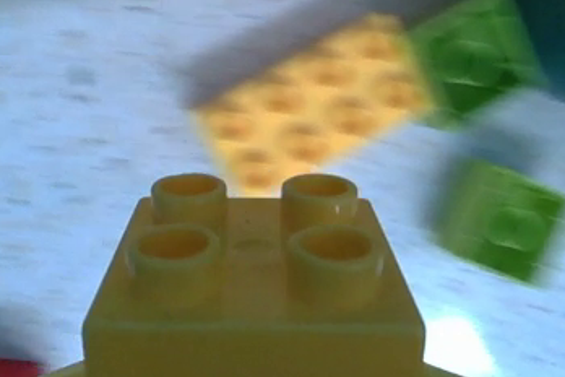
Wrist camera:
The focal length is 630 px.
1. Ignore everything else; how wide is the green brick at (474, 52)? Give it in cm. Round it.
3
